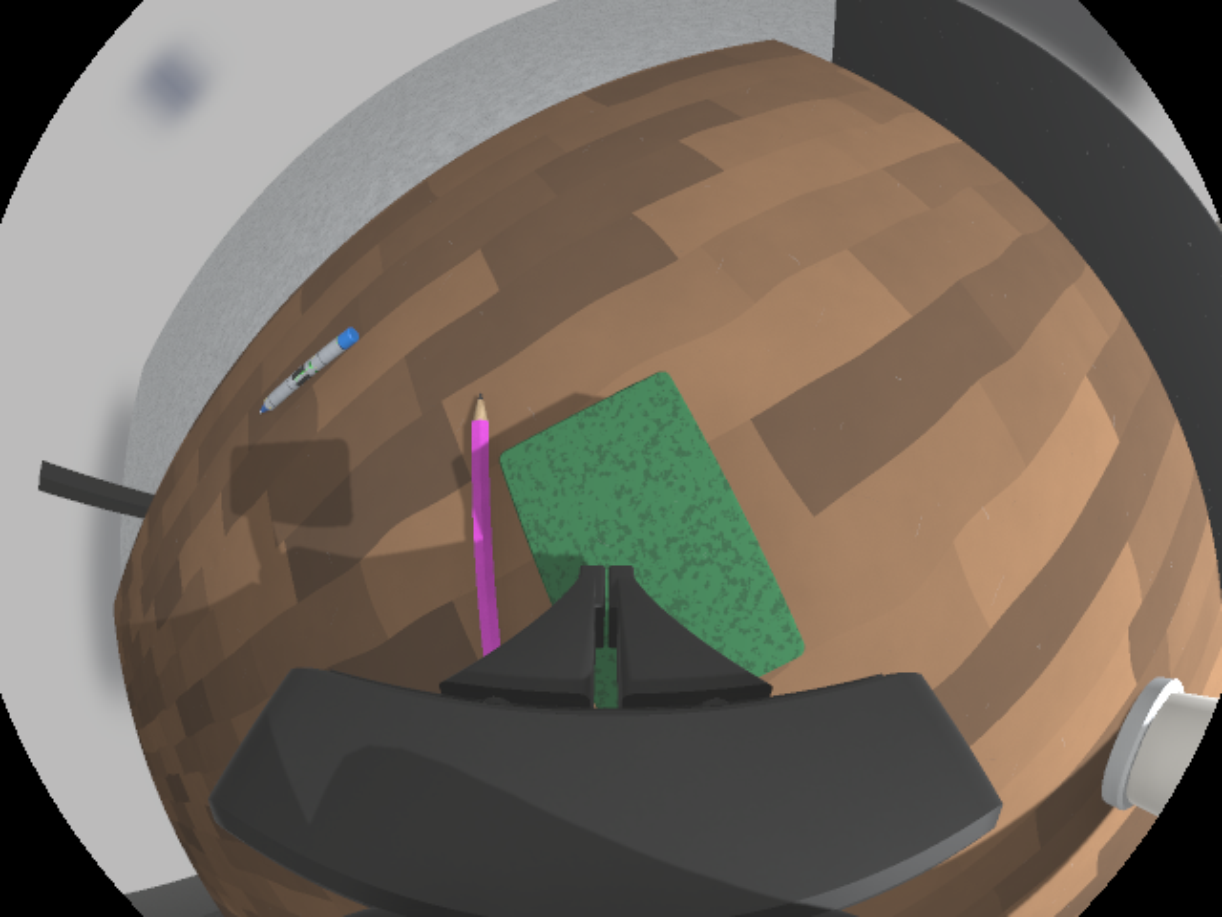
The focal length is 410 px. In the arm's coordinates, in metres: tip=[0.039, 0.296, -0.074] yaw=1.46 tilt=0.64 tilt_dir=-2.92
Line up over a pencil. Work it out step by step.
Pencil: pixel (484, 530)
Going straight down, the gripper lands at: (616, 584)
Offset right in the picture ~ -0.064 m
Offset up in the picture ~ 0.018 m
Picture right, in the arm's axes = (cos(yaw), sin(yaw)) = (cos(1.46), sin(1.46)) = (0.111, 0.994)
Picture up, in the arm's axes = (-sin(yaw), cos(yaw)) = (-0.994, 0.111)
Move = offset right * picture right + offset up * picture up = -0.064 * (0.111, 0.994) + 0.018 * (-0.994, 0.111) = (-0.025, -0.062) m
Target = tip + move = (0.039, 0.296) + (-0.025, -0.062) = (0.014, 0.234) m
Distance to move = sqrt((-0.025)**2 + (-0.062)**2) = 0.067 m
Lined up already (within 0.02 m)? 0.067 >= 0.02, so no
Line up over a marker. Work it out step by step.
Marker: pixel (310, 369)
Going straight down, the gripper lands at: (616, 584)
Offset right in the picture ~ -0.228 m
Offset up in the picture ~ 0.123 m
Picture right, in the arm's axes = (cos(yaw), sin(yaw)) = (cos(1.46), sin(1.46)) = (0.111, 0.994)
Picture up, in the arm's axes = (-sin(yaw), cos(yaw)) = (-0.994, 0.111)
Move = offset right * picture right + offset up * picture up = -0.228 * (0.111, 0.994) + 0.123 * (-0.994, 0.111) = (-0.148, -0.213) m
Target = tip + move = (0.039, 0.296) + (-0.148, -0.213) = (-0.109, 0.083) m
Distance to move = sqrt((-0.148)**2 + (-0.213)**2) = 0.259 m
Lined up already (within 0.02 m)? 0.259 >= 0.02, so no
